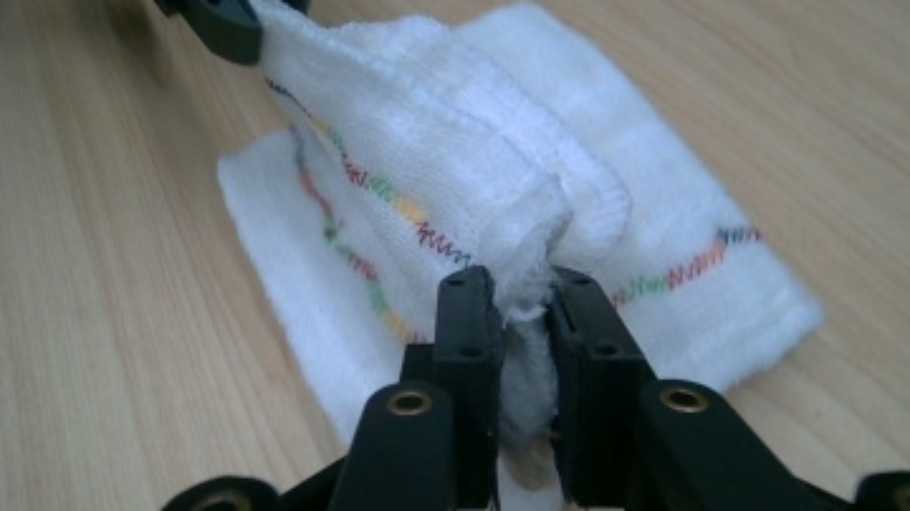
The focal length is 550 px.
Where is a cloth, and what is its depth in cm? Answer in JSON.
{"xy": [476, 150], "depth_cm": 10.1}
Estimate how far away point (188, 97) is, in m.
0.211
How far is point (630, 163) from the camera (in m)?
0.149
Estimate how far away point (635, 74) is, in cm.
21.6
